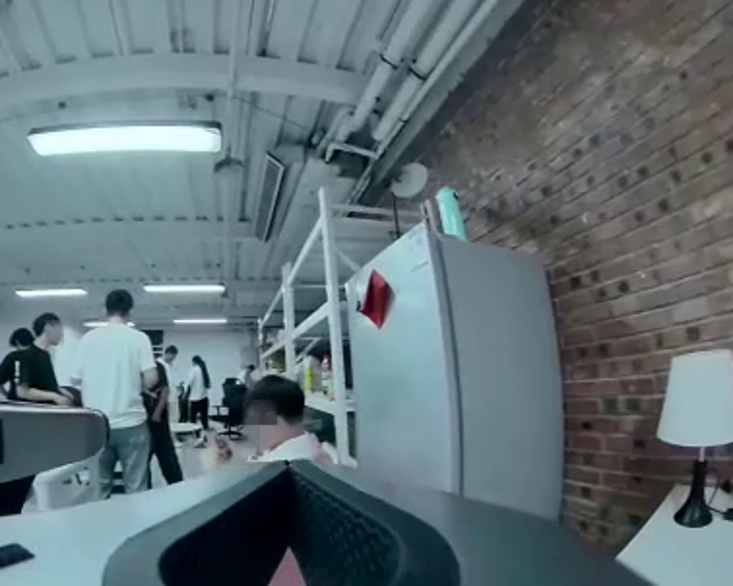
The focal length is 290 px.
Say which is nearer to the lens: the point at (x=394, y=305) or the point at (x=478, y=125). the point at (x=394, y=305)
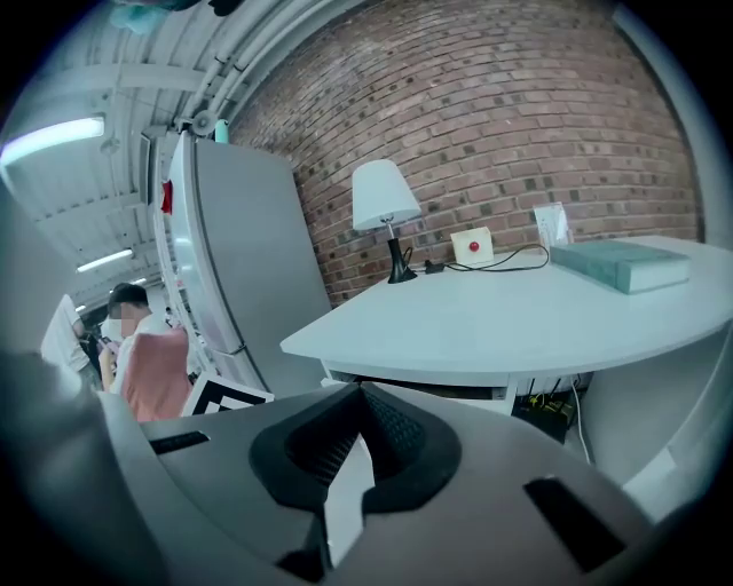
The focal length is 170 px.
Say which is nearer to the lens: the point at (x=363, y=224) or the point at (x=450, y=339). the point at (x=450, y=339)
